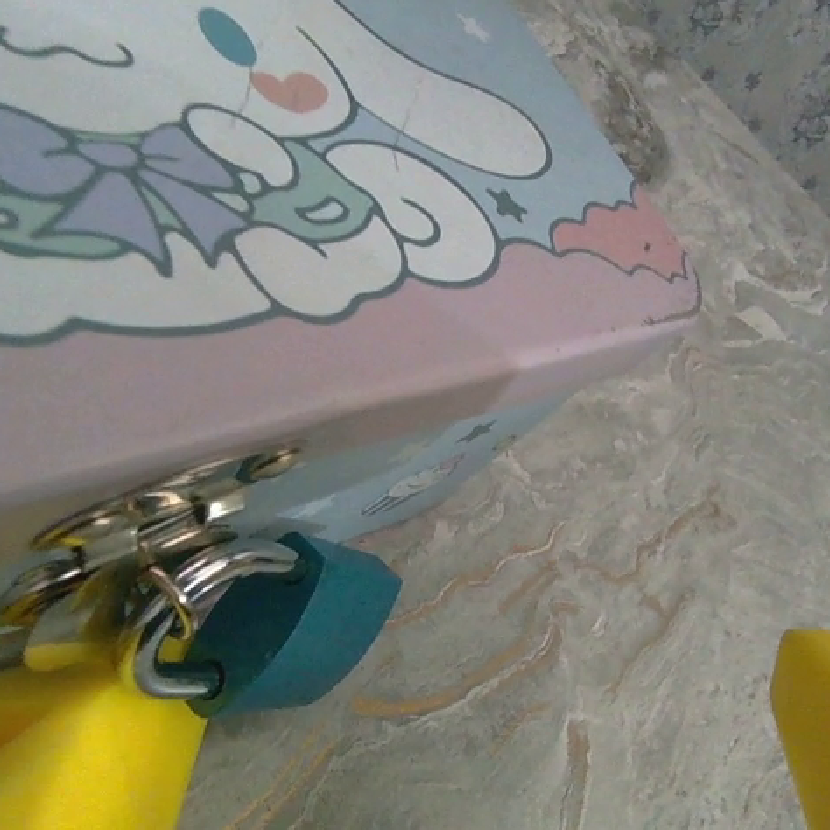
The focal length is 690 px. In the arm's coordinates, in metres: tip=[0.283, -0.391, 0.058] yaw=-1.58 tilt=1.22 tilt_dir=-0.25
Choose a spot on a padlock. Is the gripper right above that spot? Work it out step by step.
Padlock: pixel (288, 622)
Spot straight below the gripper: (364, 736)
Error right in the image: about -0.028 m
Error up in the image: about 0.001 m
Image right, in the arm's axes = (cos(yaw), sin(yaw)) = (cos(-1.58), sin(-1.58)) = (-0.009, -1.000)
Image up, in the arm's axes = (-sin(yaw), cos(yaw)) = (1.000, -0.009)
Move = error right * image right + error up * image up = -0.028 * (-0.009, -1.000) + 0.001 * (1.000, -0.009) = (0.001, 0.028) m
Target = tip + move = (0.283, -0.391) + (0.001, 0.028) = (0.284, -0.363) m
Length of the move = sqrt(0.001^2 + 0.028^2) = 0.028 m
Lined up (within 0.02 m)? 0.028 >= 0.02, so no
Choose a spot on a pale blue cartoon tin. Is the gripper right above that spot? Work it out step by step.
Pale blue cartoon tin: pixel (314, 253)
Spot straight below the gripper: (364, 736)
Error right in the image: about -0.044 m
Error up in the image: about 0.018 m
Image right, in the arm's axes = (cos(yaw), sin(yaw)) = (cos(-1.58), sin(-1.58)) = (-0.009, -1.000)
Image up, in the arm's axes = (-sin(yaw), cos(yaw)) = (1.000, -0.009)
Move = error right * image right + error up * image up = -0.044 * (-0.009, -1.000) + 0.018 * (1.000, -0.009) = (0.018, 0.044) m
Target = tip + move = (0.283, -0.391) + (0.018, 0.044) = (0.301, -0.347) m
Length of the move = sqrt(0.018^2 + 0.044^2) = 0.048 m
Lined up (within 0.02 m)? 0.048 >= 0.02, so no
